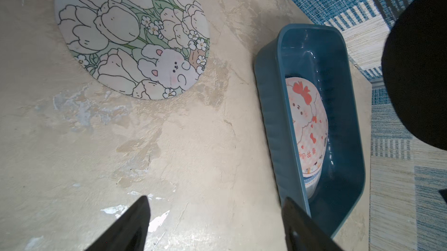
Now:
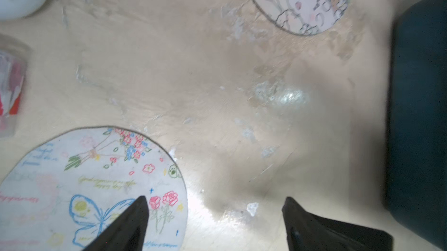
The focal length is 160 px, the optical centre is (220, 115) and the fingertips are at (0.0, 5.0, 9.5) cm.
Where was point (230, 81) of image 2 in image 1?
[87, 173]
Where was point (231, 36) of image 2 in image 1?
[76, 125]
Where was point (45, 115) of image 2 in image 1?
out of view
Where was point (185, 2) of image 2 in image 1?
out of view
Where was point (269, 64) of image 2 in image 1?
[135, 137]
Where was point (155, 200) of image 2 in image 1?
out of view
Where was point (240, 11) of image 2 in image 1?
[83, 95]
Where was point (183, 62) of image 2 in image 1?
[5, 179]
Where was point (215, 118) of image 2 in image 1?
[76, 221]
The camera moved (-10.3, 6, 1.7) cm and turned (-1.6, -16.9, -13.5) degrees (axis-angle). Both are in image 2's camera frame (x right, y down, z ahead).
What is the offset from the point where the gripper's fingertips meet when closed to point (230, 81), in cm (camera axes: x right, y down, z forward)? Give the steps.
Match in image 1: (87, 173)
Lens distortion: small
With the camera's turn undone = (87, 173) rotated by (1.6, 16.9, 13.5) degrees = (146, 137)
Disparity in x = 146 − 230 = -84 px
Pixels from centre = 146 − 220 = -74 px
Depth = (focal length × move right − pixels from centre × move ahead) / disparity = (160 × (-10.3) − (-74) × 1.7) / (-84) = (-1648 − (-125.8)) / (-84) = -1522.2 / (-84) = 18.1 cm
Right of the camera ≈ 1.1 cm
Down from the camera ≈ -3.5 cm
Offset = (right, down, depth) − fingertips = (1.1, -3.5, 18.1) − (0.0, 5.0, 9.5) = (1.1, -8.5, 8.6) cm
Would closing now pinch that exact spot? no
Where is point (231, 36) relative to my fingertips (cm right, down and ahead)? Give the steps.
Match in image 1: (76, 125)
Lens distortion: small
With the camera's turn undone = (76, 125) rotated by (1.6, 16.9, 13.5) degrees = (146, 96)
Disparity in x = 146 − 231 = -85 px
Pixels from centre = 146 − 220 = -74 px
Depth = (focal length × move right − pixels from centre × move ahead) / disparity = (160 × (-10.3) − (-74) × 1.7) / (-85) = (-1648 − (-125.8)) / (-85) = -1522.2 / (-85) = 17.9 cm
Right of the camera ≈ 1.3 cm
Down from the camera ≈ -8.3 cm
Offset = (right, down, depth) − fingertips = (1.3, -8.3, 17.9) − (0.0, 5.0, 9.5) = (1.3, -13.3, 8.4) cm
Would closing now pinch that exact spot? no
